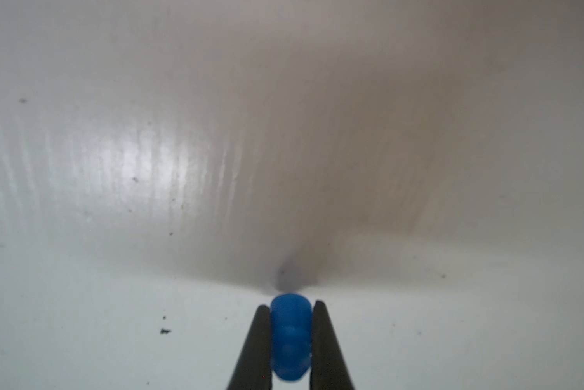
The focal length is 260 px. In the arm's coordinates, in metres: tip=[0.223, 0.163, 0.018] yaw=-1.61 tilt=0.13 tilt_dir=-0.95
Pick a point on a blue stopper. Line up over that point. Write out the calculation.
Blue stopper: at (291, 343)
Going straight down, the gripper lands at: (285, 321)
Offset right in the picture: about 0.001 m
Offset up in the picture: about 0.004 m
Picture right, in the arm's axes = (cos(yaw), sin(yaw)) = (cos(-1.61), sin(-1.61)) = (-0.039, -0.999)
Picture up, in the arm's axes = (-sin(yaw), cos(yaw)) = (0.999, -0.039)
Move = offset right * picture right + offset up * picture up = 0.001 * (-0.039, -0.999) + 0.004 * (0.999, -0.039) = (0.004, -0.001) m
New position = tip + move = (0.223, 0.163) + (0.004, -0.001) = (0.227, 0.162) m
Length of the move = sqrt(0.004^2 + (-0.001)^2) = 0.004 m
Lined up before moving (within 0.02 m)? 0.004 < 0.02, so yes
